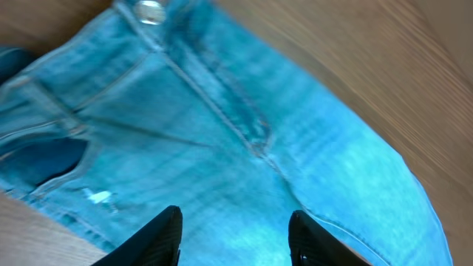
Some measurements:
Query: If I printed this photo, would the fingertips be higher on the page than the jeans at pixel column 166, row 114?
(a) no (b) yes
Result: a
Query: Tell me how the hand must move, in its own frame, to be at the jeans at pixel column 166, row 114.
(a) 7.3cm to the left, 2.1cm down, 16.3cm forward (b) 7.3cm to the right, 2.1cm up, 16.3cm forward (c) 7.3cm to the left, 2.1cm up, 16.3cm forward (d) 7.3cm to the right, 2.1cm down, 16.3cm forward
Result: a
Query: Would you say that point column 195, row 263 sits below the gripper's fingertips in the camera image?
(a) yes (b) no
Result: a
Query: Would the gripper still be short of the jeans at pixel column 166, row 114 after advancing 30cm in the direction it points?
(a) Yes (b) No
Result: b
